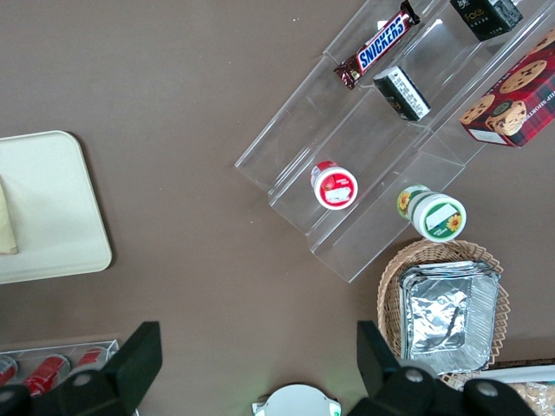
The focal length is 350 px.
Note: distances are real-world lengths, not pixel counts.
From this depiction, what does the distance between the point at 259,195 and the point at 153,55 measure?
27.4 centimetres

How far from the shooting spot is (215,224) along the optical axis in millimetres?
610

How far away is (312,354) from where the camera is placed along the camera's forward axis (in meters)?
0.694

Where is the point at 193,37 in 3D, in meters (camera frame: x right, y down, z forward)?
(-0.135, -0.254, 0.523)

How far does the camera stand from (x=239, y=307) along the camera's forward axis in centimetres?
65.6

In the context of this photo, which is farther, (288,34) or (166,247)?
(166,247)

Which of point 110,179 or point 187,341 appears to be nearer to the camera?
point 110,179

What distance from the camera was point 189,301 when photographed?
65.0 cm

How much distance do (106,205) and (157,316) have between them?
9.44 inches

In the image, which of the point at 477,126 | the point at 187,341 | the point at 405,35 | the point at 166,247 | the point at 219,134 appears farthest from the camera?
the point at 187,341

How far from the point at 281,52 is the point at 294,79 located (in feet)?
0.144

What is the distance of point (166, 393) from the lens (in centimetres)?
71.1

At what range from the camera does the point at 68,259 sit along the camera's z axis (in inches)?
24.26

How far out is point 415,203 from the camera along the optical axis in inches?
16.06

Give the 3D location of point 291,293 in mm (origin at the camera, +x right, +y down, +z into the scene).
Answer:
(17, 167, 653)

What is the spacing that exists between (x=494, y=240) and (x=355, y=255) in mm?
291

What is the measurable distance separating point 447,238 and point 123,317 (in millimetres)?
583

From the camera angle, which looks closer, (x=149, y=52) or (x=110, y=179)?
(x=149, y=52)

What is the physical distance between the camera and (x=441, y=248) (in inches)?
24.14

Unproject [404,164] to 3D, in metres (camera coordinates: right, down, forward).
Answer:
(0.189, -0.064, 0.535)

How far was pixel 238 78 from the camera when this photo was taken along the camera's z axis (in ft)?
1.778

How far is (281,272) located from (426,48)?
0.442 m

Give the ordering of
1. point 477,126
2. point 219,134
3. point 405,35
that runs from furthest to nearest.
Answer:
1. point 219,134
2. point 405,35
3. point 477,126
